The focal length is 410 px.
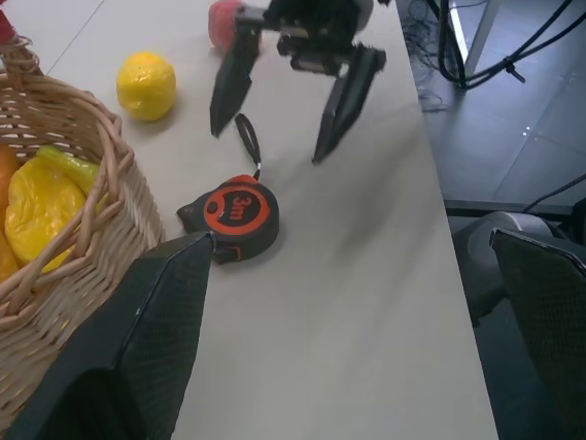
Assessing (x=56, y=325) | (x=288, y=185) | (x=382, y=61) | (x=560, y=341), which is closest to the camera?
(x=560, y=341)

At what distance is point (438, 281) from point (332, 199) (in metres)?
0.10

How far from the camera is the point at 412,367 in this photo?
258 millimetres

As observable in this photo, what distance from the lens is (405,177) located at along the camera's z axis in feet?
1.15

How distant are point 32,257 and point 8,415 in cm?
8.3

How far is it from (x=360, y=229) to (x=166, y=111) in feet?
0.73

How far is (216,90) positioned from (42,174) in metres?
0.12

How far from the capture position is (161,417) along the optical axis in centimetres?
6.8

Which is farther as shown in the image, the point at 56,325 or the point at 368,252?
the point at 368,252

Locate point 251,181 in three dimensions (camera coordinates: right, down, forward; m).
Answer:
(-0.031, -0.029, 0.309)

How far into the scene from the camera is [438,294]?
0.937 feet

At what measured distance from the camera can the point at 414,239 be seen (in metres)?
0.31

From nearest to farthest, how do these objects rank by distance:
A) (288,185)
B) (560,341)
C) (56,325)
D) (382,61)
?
(560,341) < (56,325) < (382,61) < (288,185)

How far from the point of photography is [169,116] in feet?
1.32

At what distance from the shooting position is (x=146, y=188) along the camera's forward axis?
0.828 feet

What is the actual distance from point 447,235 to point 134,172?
0.23 meters

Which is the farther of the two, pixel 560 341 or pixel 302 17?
pixel 302 17

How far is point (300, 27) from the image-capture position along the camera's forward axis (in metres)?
0.25

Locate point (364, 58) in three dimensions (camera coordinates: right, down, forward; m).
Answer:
(0.043, -0.097, 0.241)

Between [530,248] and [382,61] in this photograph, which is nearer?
[530,248]

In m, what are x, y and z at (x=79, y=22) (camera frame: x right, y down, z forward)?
(-0.277, -0.258, 0.531)

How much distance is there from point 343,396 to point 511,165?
3.994 ft

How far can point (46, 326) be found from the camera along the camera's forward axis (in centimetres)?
18.9
